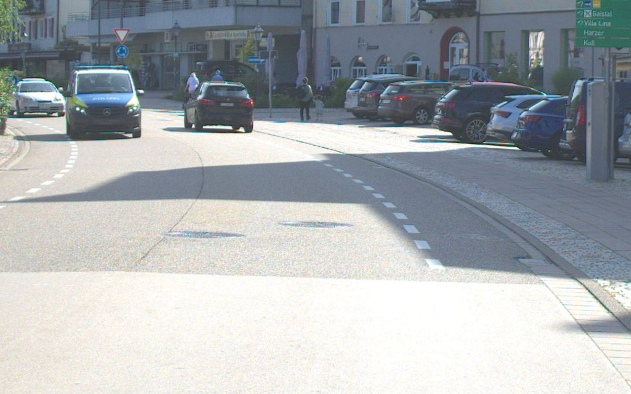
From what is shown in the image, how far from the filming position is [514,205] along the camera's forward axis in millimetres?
25826

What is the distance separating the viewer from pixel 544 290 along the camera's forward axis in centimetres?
1520

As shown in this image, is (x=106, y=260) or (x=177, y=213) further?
(x=177, y=213)

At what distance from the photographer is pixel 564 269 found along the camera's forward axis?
1723cm

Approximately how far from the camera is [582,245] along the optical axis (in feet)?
64.9

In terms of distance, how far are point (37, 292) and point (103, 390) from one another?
456 centimetres

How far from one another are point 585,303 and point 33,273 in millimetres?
4535

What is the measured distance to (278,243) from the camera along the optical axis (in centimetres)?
1888

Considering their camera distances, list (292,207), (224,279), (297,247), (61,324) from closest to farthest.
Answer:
(61,324), (224,279), (297,247), (292,207)

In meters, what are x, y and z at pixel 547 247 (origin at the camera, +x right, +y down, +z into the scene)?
(2.40, 0.52, 19.63)

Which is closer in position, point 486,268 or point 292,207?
point 486,268

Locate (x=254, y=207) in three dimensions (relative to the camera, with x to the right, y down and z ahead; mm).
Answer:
(-761, 125, 23954)

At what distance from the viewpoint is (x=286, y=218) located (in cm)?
2196

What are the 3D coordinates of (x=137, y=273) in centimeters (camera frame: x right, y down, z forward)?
(-146, 62, 1575)

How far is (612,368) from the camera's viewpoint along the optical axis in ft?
36.4

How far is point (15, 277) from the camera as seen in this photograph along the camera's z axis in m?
15.5

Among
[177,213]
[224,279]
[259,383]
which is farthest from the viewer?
[177,213]

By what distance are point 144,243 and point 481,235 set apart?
13.7ft

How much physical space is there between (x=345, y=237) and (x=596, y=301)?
5575 millimetres

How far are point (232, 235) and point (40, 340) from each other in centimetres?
801

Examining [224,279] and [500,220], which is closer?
[224,279]

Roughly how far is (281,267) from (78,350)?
532 cm

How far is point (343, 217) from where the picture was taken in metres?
22.6
